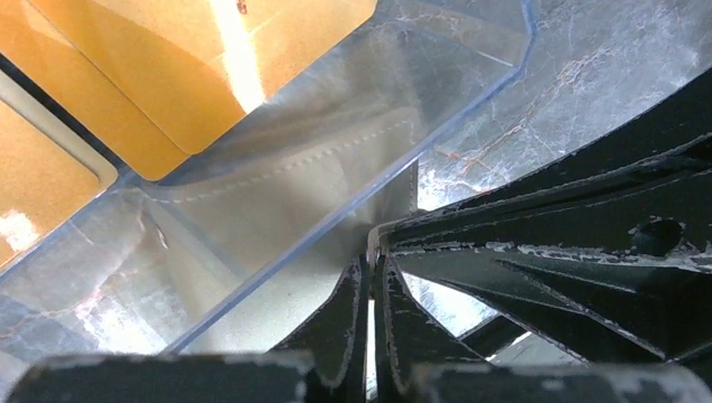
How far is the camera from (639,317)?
121 mm

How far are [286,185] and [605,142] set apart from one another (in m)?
0.087

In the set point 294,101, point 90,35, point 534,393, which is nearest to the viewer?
point 534,393

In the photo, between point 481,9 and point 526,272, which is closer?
point 526,272

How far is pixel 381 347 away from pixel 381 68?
0.088 meters

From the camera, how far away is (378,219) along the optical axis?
0.549 ft

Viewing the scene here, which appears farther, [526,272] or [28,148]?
[526,272]

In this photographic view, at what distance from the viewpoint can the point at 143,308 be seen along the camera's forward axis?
143 millimetres

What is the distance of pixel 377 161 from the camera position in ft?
0.514

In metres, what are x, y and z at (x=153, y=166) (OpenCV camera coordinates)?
(-0.042, -0.007, 0.103)

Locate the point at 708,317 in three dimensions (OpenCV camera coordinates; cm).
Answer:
(8.0, 2.6, 10.5)

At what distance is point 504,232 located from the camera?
0.395 ft

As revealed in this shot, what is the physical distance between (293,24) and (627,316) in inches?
4.28

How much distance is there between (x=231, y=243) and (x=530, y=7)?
122 millimetres

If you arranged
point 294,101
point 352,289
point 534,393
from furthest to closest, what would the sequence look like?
point 294,101
point 352,289
point 534,393

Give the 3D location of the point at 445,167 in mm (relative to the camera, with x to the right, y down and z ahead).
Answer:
(33, -12, 176)

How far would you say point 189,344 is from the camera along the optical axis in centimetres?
15.7

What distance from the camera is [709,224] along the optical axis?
0.084 meters

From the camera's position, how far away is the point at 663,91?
222 millimetres

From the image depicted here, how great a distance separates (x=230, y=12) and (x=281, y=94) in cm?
3.7

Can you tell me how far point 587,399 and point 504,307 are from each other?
120 millimetres

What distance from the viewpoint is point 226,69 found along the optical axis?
101 mm

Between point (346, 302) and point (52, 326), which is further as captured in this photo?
point (52, 326)
